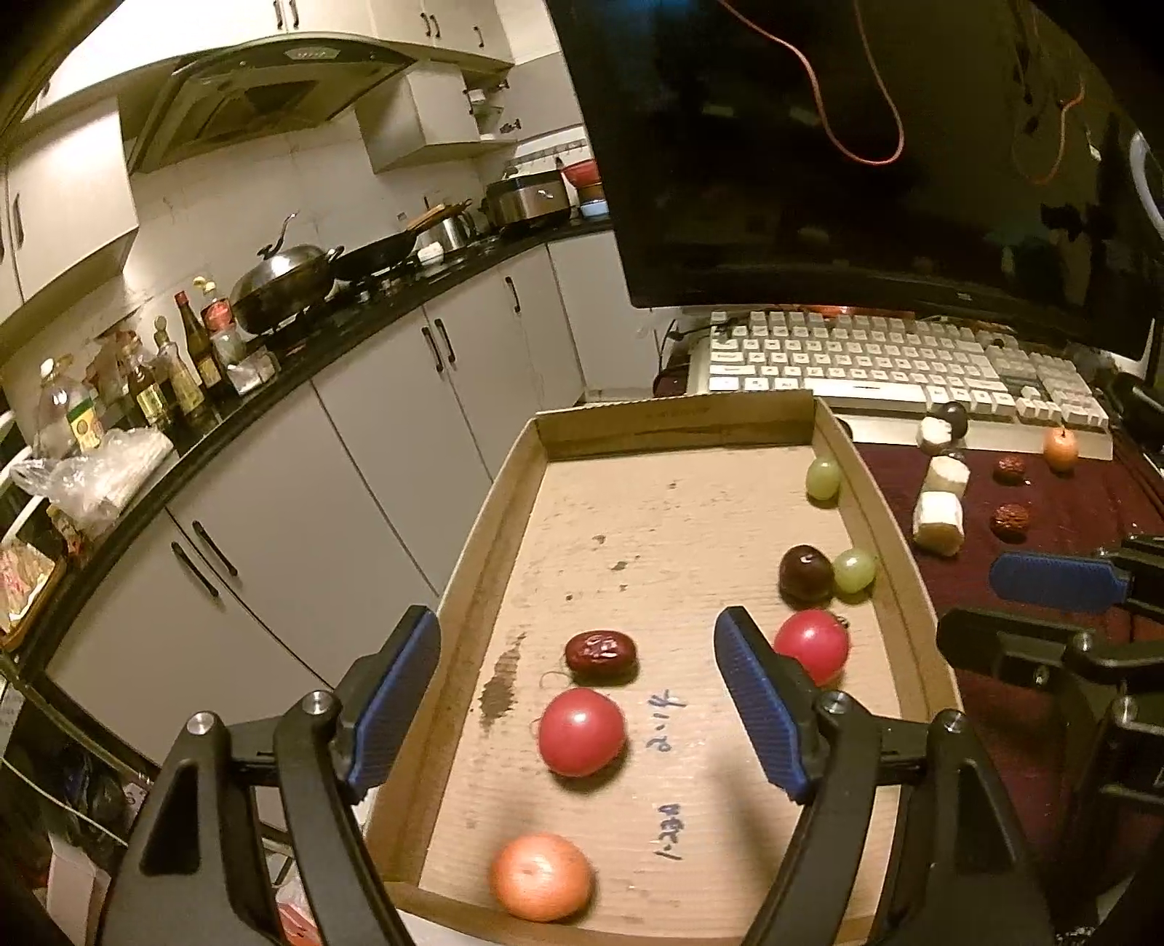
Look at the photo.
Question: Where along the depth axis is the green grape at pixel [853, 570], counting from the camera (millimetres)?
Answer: I'd say 179 mm.

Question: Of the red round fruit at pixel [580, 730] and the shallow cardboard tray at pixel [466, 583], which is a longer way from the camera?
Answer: I think the shallow cardboard tray.

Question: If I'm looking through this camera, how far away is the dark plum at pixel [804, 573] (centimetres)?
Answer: Approximately 18.0 cm.

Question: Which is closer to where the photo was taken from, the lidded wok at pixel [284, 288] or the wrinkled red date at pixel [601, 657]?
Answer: It's the wrinkled red date.

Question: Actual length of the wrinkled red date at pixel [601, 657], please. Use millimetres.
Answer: Around 30 mm, longest side.

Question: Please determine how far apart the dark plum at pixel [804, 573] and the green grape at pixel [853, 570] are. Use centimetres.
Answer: roughly 2.8 cm

